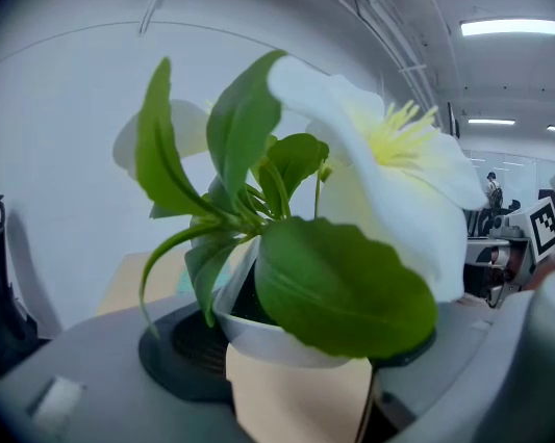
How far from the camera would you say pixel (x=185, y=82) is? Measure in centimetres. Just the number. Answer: 60.8
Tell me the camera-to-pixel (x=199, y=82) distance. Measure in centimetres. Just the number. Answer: 64.2
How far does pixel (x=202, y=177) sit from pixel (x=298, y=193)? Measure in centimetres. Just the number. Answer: 66.1
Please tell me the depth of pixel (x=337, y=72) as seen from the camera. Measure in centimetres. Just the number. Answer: 108.8
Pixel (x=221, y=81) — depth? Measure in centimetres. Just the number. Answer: 69.6
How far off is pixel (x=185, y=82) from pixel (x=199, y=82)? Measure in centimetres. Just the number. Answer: 7.5
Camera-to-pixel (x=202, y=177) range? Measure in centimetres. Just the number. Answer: 79.7
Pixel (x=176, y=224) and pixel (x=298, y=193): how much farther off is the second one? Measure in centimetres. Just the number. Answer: 36.3
